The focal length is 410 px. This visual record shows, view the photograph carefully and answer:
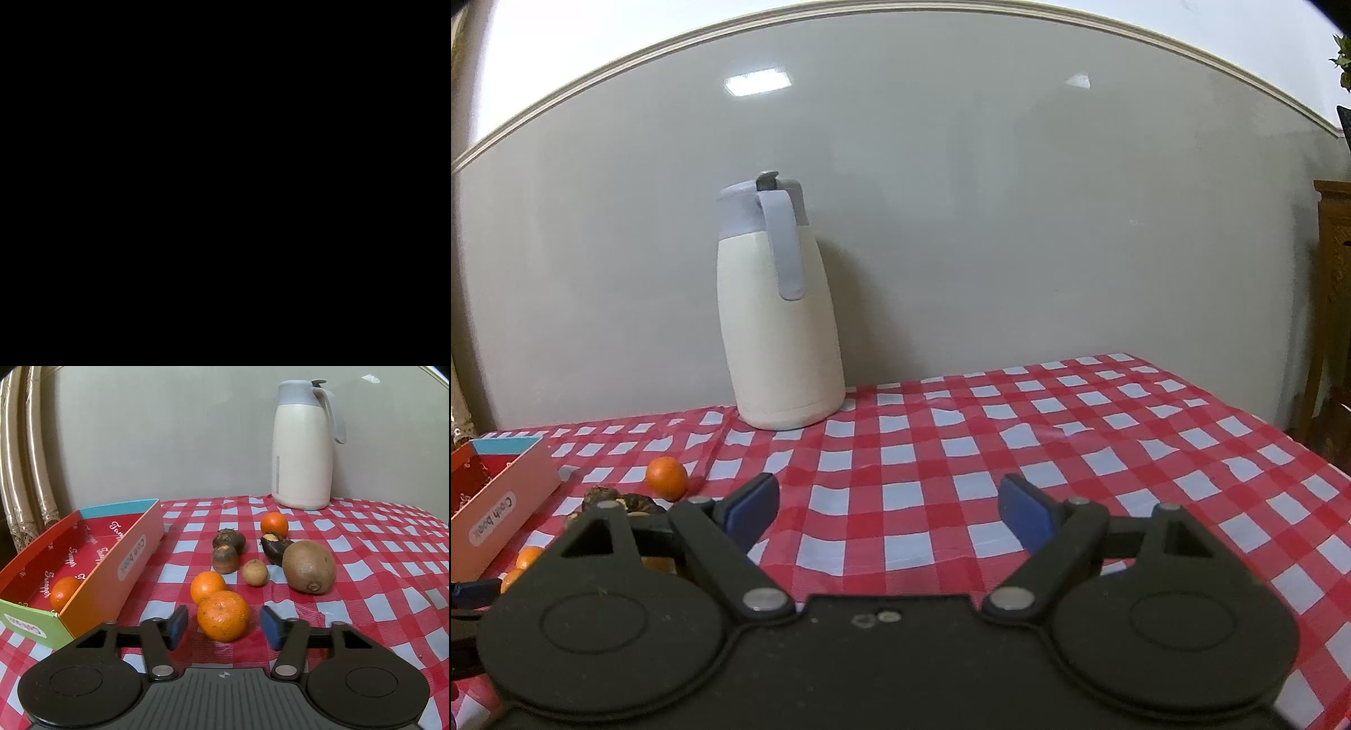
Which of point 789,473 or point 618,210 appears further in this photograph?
point 618,210

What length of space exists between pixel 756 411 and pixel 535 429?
450 millimetres

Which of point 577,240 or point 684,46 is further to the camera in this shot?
point 577,240

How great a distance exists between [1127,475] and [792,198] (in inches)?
15.82

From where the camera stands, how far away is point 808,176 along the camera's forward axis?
0.485m

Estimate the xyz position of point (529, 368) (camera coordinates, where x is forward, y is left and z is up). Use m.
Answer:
(0.532, 0.630, 0.022)

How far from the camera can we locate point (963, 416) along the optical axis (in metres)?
0.430

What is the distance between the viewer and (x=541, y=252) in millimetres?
477

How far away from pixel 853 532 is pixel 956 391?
0.263 m

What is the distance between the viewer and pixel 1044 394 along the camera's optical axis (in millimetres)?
460

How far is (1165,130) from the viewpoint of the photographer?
47.3 cm

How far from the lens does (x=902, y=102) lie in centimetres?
45.9

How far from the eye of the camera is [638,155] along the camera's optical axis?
0.452 m

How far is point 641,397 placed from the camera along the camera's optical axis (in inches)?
22.12

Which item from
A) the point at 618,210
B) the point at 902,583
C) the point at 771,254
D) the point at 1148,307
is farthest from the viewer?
the point at 1148,307

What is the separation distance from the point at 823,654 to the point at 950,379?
503 millimetres

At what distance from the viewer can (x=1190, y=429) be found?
323 millimetres

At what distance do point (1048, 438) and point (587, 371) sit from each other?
2.149 ft

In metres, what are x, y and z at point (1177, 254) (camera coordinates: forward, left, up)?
(0.538, -0.463, 0.203)

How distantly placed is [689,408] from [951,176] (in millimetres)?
492

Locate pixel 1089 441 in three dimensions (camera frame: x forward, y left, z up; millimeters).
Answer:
(343, -179, -54)

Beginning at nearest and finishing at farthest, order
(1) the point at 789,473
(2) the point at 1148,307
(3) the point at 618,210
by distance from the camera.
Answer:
1. (1) the point at 789,473
2. (3) the point at 618,210
3. (2) the point at 1148,307

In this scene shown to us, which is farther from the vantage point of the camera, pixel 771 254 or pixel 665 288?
pixel 665 288
